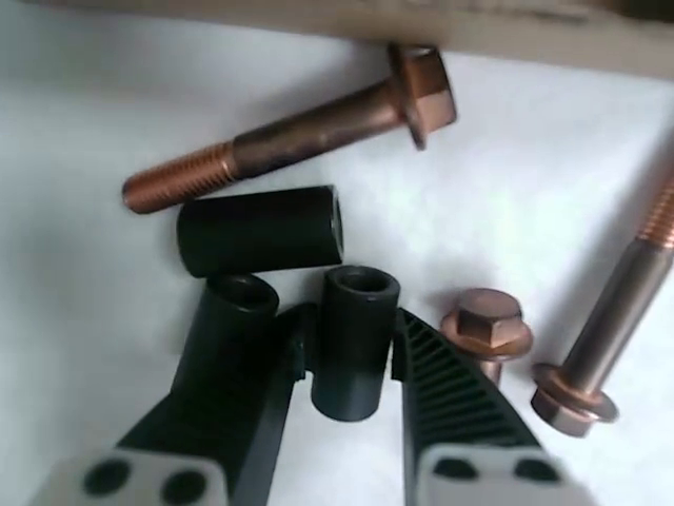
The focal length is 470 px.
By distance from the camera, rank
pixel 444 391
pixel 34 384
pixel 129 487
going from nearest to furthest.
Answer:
pixel 129 487 → pixel 444 391 → pixel 34 384

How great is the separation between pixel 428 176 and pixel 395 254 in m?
0.024

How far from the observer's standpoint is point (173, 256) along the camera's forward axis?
0.137 metres

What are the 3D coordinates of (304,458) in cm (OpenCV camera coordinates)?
(-1.4, 7.0, 16.3)

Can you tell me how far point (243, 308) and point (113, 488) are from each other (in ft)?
0.191

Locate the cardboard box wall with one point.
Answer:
(421, 20)

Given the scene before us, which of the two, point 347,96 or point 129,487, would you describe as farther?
point 347,96

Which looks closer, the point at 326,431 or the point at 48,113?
the point at 48,113

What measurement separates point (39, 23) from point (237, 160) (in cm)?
5.8

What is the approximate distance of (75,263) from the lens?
13.8cm

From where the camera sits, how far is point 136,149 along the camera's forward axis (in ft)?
0.407

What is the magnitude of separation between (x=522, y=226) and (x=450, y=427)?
61 millimetres

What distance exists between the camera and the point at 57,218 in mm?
133

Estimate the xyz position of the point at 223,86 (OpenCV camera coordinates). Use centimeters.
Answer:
(-3.0, -4.1, 11.7)

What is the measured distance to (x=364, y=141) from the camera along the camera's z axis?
121 mm

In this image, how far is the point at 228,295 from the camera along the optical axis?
0.425 feet

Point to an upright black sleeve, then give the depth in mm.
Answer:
[353, 341], 123 mm

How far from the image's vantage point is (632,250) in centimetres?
12.0

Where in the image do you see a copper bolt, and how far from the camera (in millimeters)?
(304, 132), 112 millimeters

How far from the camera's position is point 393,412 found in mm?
153
